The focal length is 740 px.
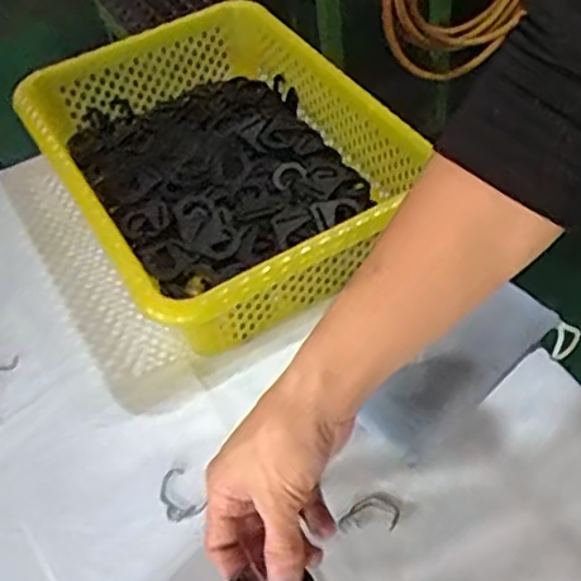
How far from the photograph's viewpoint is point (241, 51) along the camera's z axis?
0.765 meters

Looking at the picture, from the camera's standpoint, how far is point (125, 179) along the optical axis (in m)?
0.694

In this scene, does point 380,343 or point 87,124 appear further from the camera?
point 87,124

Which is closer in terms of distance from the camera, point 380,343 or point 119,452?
point 380,343

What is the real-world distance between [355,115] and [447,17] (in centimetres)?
97.9

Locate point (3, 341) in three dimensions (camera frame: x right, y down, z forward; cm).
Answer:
(-22.8, 4.0, 61.1)

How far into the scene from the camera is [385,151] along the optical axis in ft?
2.049

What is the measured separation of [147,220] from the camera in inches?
25.64

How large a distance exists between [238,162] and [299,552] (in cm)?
38.8

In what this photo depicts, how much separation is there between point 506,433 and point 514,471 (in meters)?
0.028

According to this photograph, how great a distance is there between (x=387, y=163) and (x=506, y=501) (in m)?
0.294

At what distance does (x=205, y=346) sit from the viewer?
562mm

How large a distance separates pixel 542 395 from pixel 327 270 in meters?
0.183

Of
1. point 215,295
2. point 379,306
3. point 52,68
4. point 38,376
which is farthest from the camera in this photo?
point 52,68

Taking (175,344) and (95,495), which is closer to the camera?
(95,495)

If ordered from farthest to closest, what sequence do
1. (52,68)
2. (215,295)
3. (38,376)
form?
(52,68) > (38,376) > (215,295)

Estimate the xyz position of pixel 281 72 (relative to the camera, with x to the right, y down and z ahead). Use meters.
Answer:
(-0.007, -0.214, 0.730)

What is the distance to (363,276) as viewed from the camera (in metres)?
0.370

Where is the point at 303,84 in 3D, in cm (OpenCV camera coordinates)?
(1.4, -19.8, 70.9)

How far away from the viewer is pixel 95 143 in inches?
28.81

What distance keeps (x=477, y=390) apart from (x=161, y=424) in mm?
228

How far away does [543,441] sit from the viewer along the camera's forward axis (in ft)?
1.635

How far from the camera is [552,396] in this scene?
0.521 m
